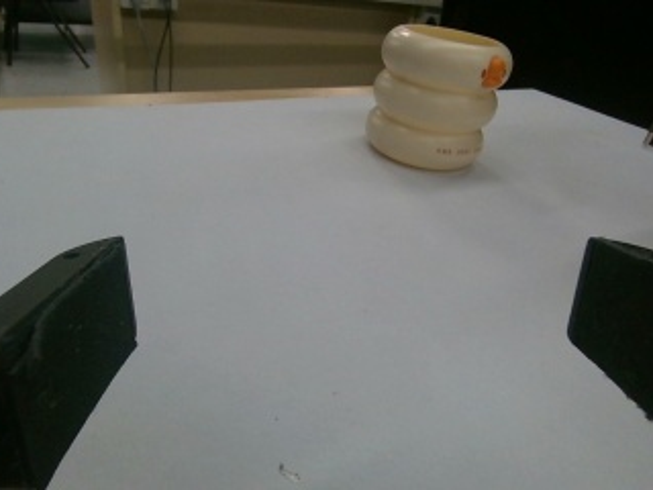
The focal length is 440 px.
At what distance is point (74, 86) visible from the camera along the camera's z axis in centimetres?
236.8

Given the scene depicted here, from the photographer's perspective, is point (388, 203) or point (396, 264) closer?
point (396, 264)

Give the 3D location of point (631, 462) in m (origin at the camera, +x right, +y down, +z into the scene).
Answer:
(0.115, 0.082, 0.173)

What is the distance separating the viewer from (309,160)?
358 mm

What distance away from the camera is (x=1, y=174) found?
0.266 meters

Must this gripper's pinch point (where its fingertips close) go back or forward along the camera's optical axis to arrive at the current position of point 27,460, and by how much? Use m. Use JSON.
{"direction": "back", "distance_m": 0.055}

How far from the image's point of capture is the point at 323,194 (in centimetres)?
31.3

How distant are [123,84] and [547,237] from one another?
4.941 ft

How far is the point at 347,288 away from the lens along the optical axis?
23.1 centimetres

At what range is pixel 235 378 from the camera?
0.173 meters

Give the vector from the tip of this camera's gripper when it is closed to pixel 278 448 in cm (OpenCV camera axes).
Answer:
(-2.1, 6.3, 3.9)

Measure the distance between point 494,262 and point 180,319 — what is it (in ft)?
0.616

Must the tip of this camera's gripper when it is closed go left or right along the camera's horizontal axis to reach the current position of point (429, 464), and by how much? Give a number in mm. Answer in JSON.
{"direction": "right", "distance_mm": 32}

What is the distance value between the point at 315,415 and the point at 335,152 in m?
0.260

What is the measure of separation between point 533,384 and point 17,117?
1.314 ft

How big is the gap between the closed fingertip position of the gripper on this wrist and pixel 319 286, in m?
0.116

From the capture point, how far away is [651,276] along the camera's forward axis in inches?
3.04

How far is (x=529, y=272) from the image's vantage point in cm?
27.2

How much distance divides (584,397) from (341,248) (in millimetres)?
138

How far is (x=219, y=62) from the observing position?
4.961ft

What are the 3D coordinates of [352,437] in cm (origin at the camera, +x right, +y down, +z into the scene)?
(0.9, 7.0, 16.1)

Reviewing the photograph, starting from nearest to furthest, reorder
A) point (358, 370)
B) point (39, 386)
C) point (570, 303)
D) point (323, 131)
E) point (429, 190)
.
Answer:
point (39, 386)
point (358, 370)
point (570, 303)
point (429, 190)
point (323, 131)

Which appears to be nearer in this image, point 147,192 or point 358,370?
point 358,370

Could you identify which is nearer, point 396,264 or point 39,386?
point 39,386

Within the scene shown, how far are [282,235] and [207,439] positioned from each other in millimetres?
134

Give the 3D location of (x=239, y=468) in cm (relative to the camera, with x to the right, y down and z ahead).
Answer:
(-2.9, 7.4, 14.4)

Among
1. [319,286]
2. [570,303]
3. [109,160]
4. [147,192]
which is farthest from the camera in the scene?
[109,160]
